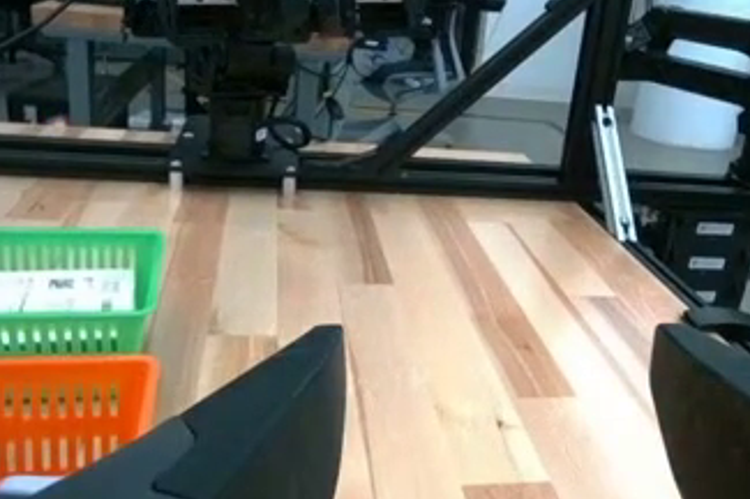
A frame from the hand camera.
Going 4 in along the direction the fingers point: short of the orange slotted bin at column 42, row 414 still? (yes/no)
yes

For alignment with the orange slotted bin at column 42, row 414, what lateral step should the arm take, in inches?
7.2 in left, roughly.

